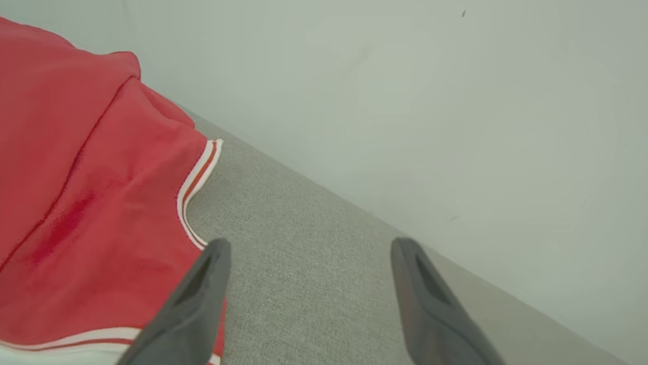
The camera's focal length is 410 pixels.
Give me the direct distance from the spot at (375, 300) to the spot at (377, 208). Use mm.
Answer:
347
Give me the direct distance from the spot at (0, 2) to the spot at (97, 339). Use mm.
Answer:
644
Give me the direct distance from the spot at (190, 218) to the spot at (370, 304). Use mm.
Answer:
159
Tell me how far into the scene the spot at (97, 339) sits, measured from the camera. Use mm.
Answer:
168
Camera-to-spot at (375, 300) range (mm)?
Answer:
330
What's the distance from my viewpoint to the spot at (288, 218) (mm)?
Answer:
366
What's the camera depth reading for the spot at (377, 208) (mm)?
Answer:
670
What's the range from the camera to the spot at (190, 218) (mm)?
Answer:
295
